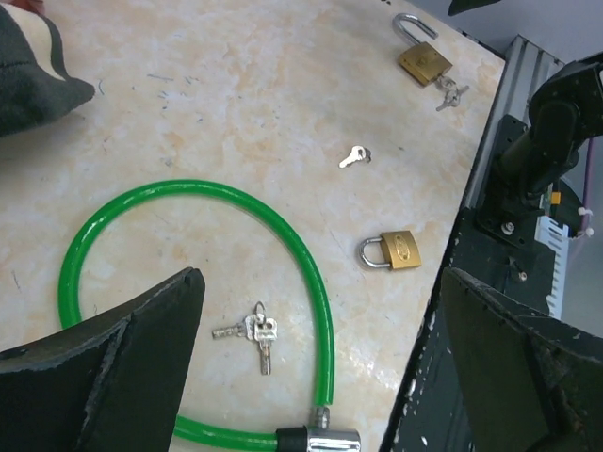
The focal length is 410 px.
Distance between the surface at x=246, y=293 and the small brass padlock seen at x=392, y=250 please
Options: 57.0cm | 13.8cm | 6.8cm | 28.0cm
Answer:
13.8cm
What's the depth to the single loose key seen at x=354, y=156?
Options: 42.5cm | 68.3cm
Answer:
42.5cm
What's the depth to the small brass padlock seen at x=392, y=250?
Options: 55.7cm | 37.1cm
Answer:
37.1cm
